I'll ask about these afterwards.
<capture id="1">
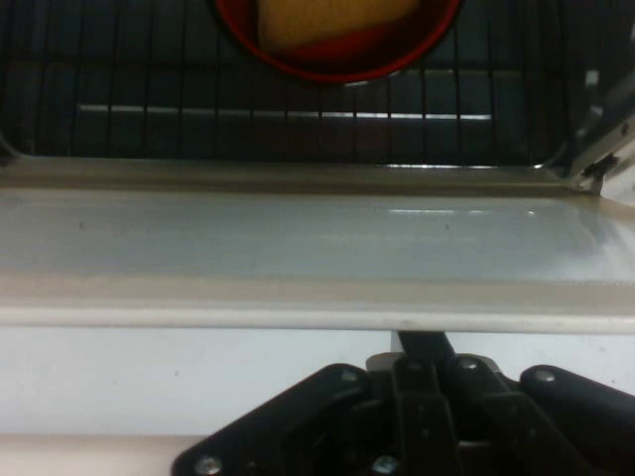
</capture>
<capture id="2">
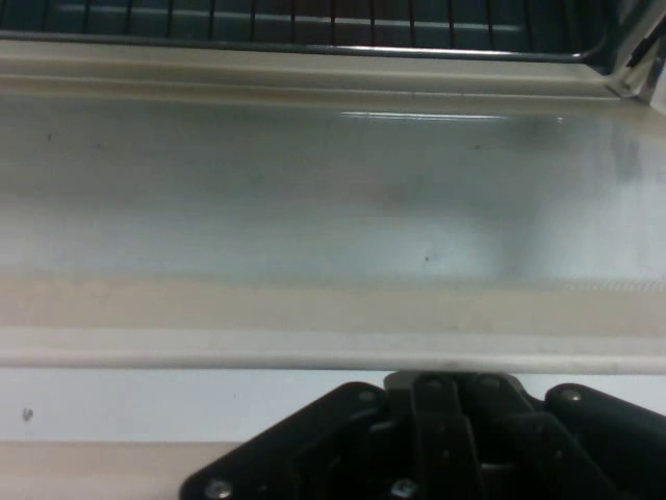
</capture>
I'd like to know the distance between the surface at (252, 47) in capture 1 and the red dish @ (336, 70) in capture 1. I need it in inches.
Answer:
2.4 in
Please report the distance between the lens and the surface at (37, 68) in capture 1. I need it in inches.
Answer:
Depth: 16.4 in.
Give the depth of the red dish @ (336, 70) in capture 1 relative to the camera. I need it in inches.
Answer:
Approximately 16.9 in.
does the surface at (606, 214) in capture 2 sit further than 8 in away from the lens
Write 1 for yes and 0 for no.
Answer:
1
